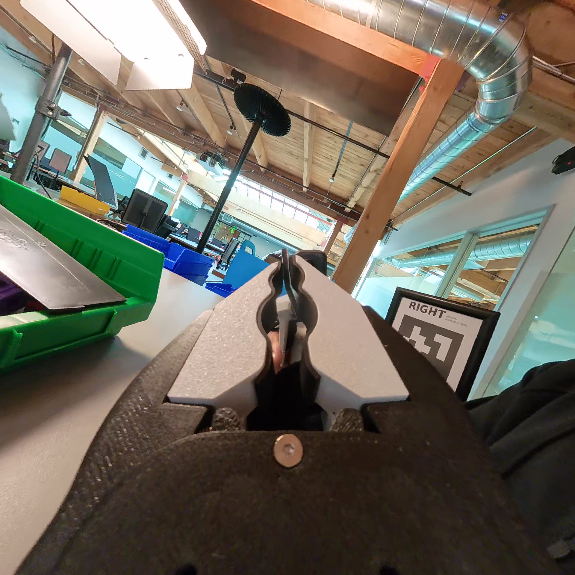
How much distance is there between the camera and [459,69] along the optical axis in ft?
5.52

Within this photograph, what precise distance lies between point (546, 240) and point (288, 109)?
3.56 meters

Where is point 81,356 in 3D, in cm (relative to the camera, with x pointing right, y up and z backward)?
(-18.0, -6.1, -21.1)

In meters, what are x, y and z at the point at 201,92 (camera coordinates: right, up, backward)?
(-1.580, 3.611, -4.458)

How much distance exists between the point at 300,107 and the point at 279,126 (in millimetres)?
2474

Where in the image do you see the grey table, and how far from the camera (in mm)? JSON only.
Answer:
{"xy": [62, 420], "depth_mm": 151}

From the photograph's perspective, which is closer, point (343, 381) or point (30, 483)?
point (343, 381)

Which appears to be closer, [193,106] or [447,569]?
[447,569]

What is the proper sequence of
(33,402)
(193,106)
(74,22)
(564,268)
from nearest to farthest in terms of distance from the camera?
(33,402), (74,22), (564,268), (193,106)

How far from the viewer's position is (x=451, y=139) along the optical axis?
205.5 centimetres

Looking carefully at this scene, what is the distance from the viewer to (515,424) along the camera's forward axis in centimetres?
33.2

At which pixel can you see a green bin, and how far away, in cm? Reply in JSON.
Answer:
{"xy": [93, 258], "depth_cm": 26.8}

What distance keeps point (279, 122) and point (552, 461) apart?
1.87 meters

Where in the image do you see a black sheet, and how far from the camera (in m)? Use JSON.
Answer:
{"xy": [46, 273], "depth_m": 0.190}

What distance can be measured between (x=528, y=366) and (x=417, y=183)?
207.8cm

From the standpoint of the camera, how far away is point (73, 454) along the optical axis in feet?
0.45

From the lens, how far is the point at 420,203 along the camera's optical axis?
14.664 ft

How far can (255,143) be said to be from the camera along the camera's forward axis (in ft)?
16.17

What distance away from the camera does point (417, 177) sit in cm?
270.2

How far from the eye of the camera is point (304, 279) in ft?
0.37
